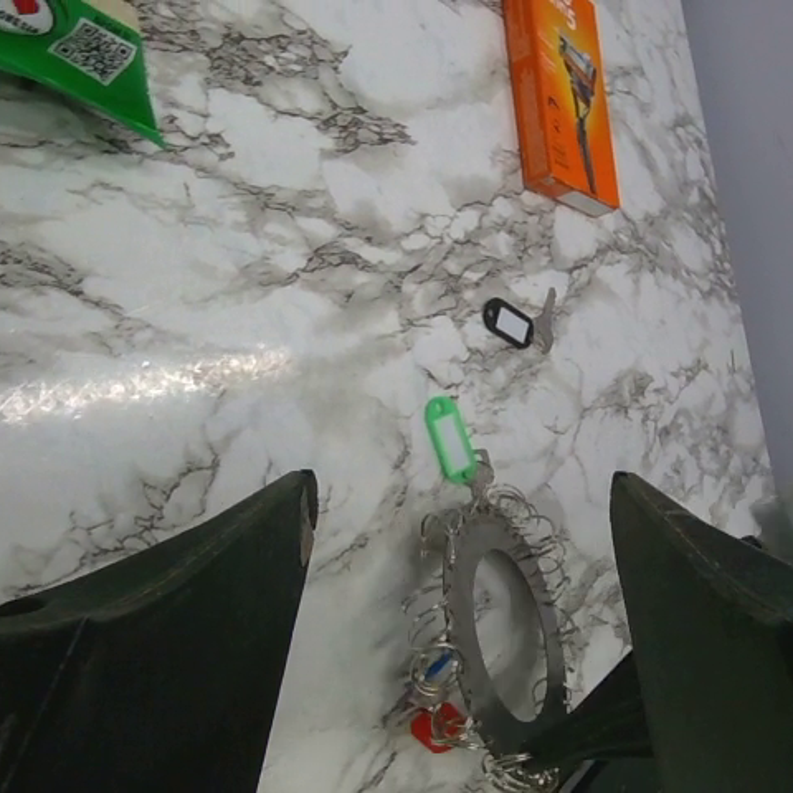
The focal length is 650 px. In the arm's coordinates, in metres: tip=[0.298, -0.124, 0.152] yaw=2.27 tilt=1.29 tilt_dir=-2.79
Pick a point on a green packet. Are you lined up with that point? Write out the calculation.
Green packet: pixel (78, 48)
Going straight down, the gripper lands at: (176, 518)
Offset right in the picture ≈ -0.066 m
Offset up in the picture ≈ 0.136 m
Picture right, in the arm's axes = (cos(yaw), sin(yaw)) = (cos(2.27), sin(2.27)) = (-0.644, 0.765)
Picture up, in the arm's axes = (-sin(yaw), cos(yaw)) = (-0.765, -0.644)
Move = offset right · picture right + offset up · picture up = -0.066 · (-0.644, 0.765) + 0.136 · (-0.765, -0.644) = (-0.062, -0.138) m
New position = tip + move = (0.298, -0.124) + (-0.062, -0.138) = (0.236, -0.262) m
Distance to move = √((-0.062)² + (-0.138)²) = 0.151 m
Lined up (within 0.02 m)? 0.151 ≥ 0.02, so no
